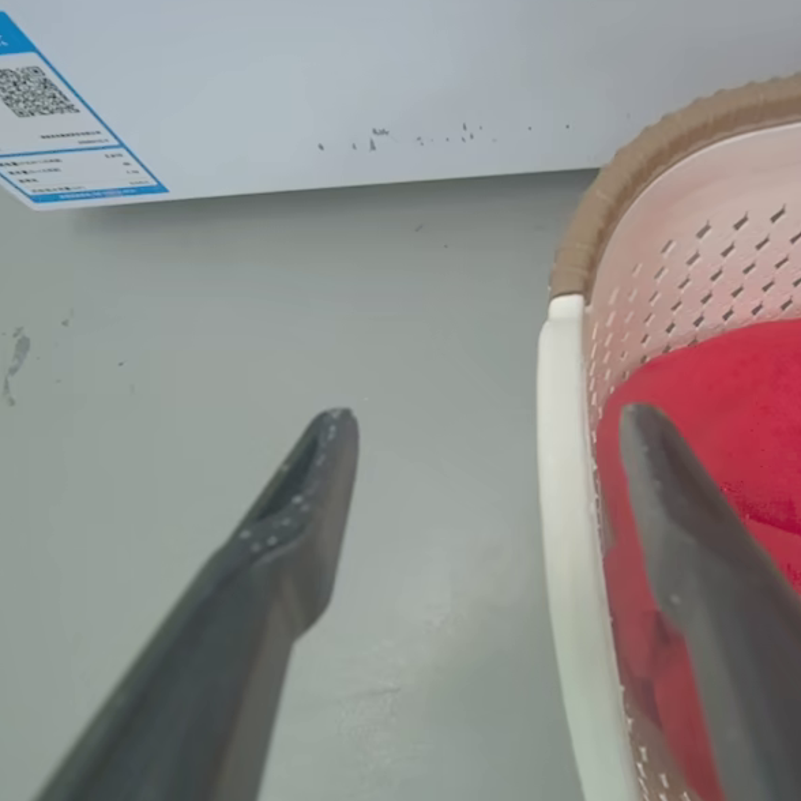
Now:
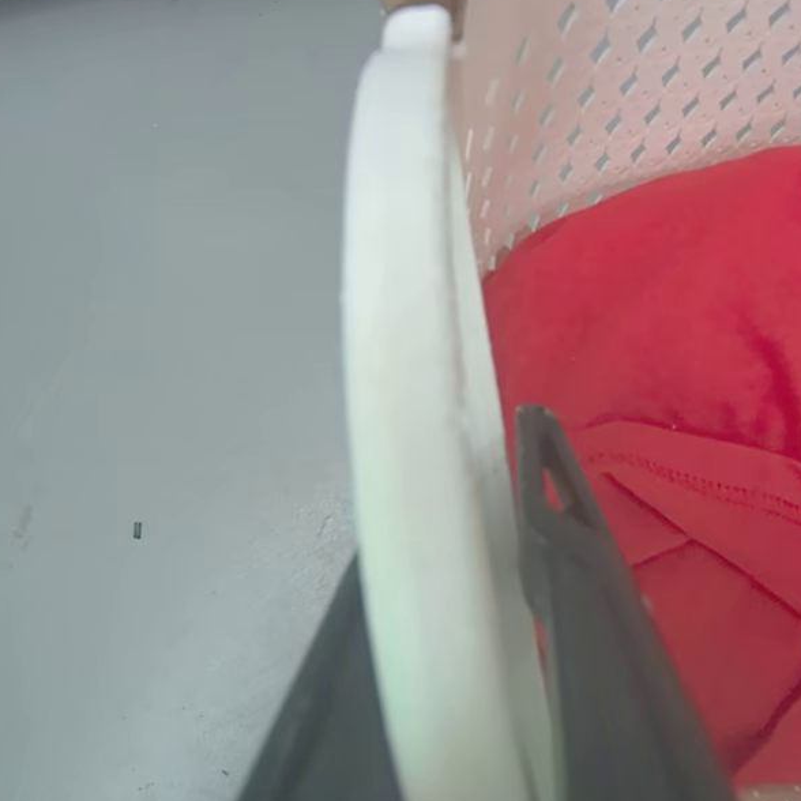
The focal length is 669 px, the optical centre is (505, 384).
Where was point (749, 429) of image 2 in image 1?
moved
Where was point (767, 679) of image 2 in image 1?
out of view
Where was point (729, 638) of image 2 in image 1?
out of view
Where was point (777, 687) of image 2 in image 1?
out of view
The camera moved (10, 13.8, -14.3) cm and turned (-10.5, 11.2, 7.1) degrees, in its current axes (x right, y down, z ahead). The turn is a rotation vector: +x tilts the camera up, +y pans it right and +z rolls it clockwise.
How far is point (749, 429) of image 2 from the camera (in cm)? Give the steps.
Match in image 1: it moved, so can't triangulate
Depth by eye ≈ 22.1 cm
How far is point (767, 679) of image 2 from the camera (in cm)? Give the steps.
Match in image 1: out of view, so can't triangulate
Depth by eye ≈ 21.6 cm
